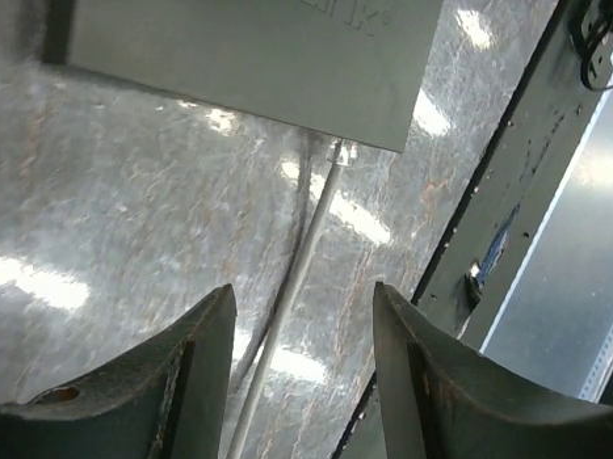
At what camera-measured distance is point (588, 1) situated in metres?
0.37

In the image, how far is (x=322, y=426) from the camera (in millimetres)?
316

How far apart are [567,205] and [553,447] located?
0.47 metres

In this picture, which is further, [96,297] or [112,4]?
[96,297]

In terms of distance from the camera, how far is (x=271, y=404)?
0.28 m

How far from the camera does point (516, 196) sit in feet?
1.29

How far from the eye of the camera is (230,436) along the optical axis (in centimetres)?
26.4

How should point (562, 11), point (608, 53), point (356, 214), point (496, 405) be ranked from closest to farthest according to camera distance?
1. point (496, 405)
2. point (356, 214)
3. point (562, 11)
4. point (608, 53)

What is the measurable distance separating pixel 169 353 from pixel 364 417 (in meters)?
0.28

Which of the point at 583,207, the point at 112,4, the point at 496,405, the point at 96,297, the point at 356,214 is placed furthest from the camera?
the point at 583,207

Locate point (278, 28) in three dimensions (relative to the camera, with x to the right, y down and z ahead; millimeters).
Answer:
(-10, -72, 185)

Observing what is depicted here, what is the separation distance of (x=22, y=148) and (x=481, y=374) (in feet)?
0.50

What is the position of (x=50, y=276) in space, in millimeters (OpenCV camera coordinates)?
(-91, 16, 181)

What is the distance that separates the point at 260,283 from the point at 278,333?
3.2cm

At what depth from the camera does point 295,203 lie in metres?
0.25

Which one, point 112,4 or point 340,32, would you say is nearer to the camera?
point 112,4

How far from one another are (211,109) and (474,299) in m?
0.25

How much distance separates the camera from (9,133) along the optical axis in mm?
160

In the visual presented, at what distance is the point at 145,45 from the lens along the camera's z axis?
0.508 feet

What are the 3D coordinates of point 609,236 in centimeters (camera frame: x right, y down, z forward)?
(33.9, 0.8, 57.0)

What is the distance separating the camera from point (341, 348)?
12.07 inches

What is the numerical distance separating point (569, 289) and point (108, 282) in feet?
1.58

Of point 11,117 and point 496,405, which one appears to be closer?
point 496,405
